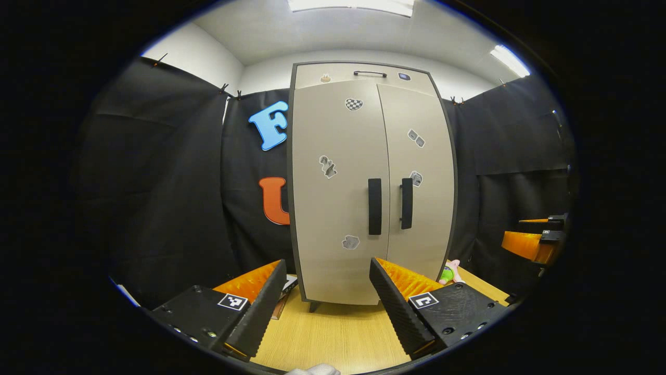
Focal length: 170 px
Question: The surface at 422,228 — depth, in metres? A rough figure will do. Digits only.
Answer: 0.43

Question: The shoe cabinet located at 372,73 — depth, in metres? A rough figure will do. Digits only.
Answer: 0.46

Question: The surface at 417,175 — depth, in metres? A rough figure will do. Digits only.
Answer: 0.42

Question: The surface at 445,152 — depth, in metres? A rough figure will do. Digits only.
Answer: 0.41

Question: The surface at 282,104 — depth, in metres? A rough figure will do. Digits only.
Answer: 1.03

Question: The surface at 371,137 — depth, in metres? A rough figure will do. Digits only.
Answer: 0.42

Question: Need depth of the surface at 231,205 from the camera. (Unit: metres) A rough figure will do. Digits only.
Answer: 0.99

